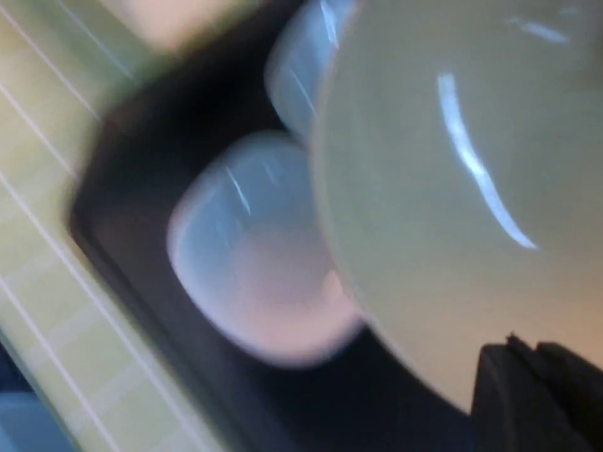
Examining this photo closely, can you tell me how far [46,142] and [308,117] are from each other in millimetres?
194

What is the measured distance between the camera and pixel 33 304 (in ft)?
1.254

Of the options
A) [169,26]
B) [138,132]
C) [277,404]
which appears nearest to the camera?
[277,404]

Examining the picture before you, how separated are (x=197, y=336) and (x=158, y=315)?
0.099 ft

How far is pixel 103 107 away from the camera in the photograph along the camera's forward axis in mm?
437

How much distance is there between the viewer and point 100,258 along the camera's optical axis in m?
0.386

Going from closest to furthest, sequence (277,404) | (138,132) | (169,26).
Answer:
(277,404)
(138,132)
(169,26)

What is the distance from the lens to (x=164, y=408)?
35.5 cm

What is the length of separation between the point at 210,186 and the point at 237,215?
27 millimetres

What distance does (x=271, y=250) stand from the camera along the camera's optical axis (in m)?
0.388

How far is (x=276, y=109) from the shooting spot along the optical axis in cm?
40.0

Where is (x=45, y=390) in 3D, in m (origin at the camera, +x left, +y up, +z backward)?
(0.161, -0.104, -0.362)

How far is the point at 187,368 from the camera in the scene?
36.2 cm

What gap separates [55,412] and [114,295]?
0.080 m

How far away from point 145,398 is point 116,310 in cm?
6.2

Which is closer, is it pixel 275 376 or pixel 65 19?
pixel 275 376

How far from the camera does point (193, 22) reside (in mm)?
458

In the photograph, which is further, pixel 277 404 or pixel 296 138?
pixel 296 138

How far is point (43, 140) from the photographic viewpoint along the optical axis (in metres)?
0.428

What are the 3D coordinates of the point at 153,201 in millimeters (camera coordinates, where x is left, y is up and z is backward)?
(105, 18, -407)

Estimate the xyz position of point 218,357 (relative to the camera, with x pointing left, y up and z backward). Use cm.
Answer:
(5.3, -8.4, -36.5)

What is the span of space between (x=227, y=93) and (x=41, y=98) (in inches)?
5.60
